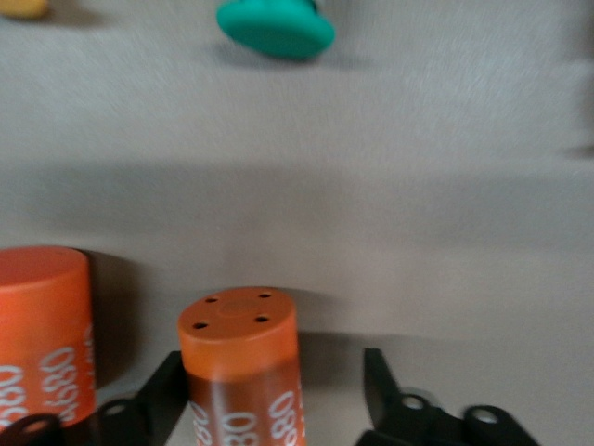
which of pixel <401, 320> and the orange cylinder at <243, 358> does the camera see from farther away
Pixel <401, 320>.
Let me know whether pixel <204, 367> is farther from the camera than 30 centimetres. Answer yes or no.
No.
Quick sanity check: pixel <520, 110> more than 7 centimetres out from the camera? Answer yes or no.
Yes.
How far into the scene is pixel <111, 372>, counting from the camera (cm)?
18 centimetres.
I'd like to know the distance between pixel <126, 114> and the orange cylinder at <243, 358>. (in cm)
11 centimetres.
Give the depth of pixel <398, 325> relative to the camera. (in cm)
16 centimetres.
Compute the norm of the vector from pixel <401, 320> to pixel <300, 191>. (in cm)
7 centimetres.
